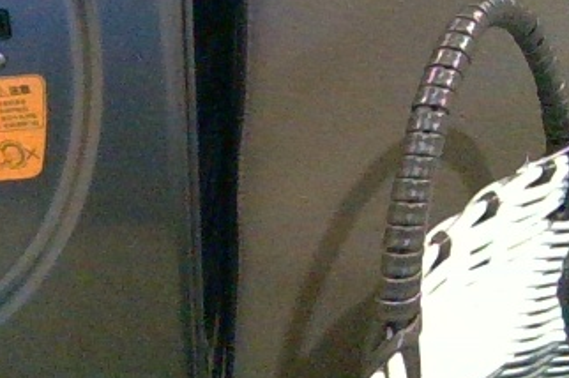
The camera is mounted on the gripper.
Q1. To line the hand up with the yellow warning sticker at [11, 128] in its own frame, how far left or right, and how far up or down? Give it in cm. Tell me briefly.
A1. Move 9.9 cm to the left and 10.9 cm down.

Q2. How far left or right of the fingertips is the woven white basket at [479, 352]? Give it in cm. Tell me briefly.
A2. 11.8 cm to the right, roughly.

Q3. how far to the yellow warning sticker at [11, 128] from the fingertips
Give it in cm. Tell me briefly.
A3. The yellow warning sticker at [11, 128] is 26.4 cm away.

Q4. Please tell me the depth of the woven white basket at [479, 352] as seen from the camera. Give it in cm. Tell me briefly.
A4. I'd estimate 31.3 cm.

